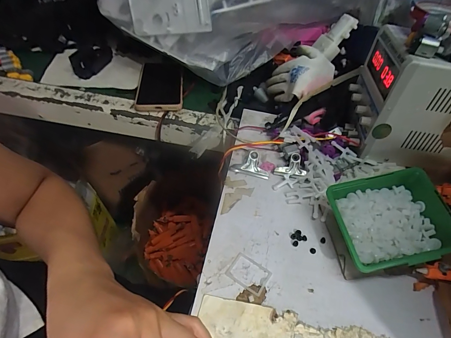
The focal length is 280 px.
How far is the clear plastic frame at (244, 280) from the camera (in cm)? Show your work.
Edge pixels: (231, 263), (265, 285)
Actual size ≈ 4.7 cm
Apparent size = √((265 - 231)² + (285 - 263)²) = 40 px
Depth = focal length × actual size / apparent size = 280 × 4.7 / 40 = 32.9 cm
